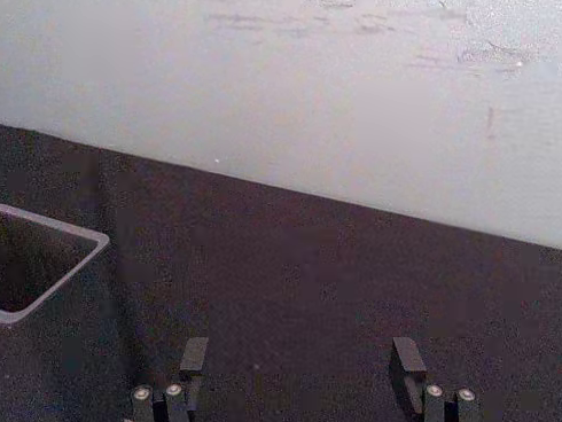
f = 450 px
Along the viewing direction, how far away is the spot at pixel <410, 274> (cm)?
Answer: Looks like 36.6 centimeters.
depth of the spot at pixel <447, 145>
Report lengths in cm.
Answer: It's roughly 40.0 centimeters from the lens.
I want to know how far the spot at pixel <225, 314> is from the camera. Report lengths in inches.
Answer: 12.7 inches from the camera.
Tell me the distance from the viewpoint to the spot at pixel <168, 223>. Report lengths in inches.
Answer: Maybe 16.1 inches.
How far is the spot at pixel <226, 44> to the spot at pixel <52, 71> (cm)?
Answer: Roughly 22.6 centimeters in a straight line.
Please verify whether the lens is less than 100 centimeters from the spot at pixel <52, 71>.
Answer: Yes
